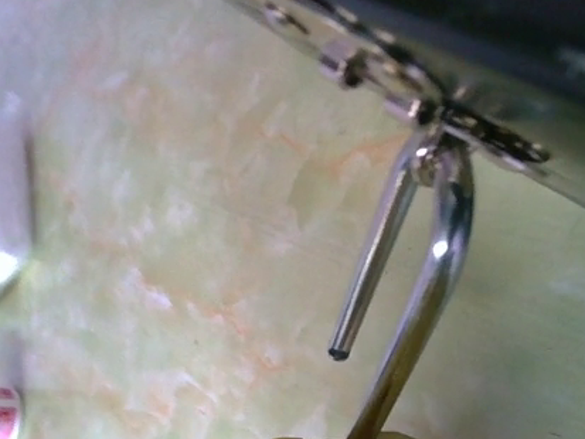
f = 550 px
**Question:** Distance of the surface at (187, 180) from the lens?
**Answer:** About 0.20 m

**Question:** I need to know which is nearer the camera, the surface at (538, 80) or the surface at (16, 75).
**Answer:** The surface at (538, 80)

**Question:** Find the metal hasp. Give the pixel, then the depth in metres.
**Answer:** (353, 54), 0.06 m

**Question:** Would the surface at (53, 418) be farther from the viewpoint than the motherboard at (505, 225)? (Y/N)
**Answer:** No motherboard in view

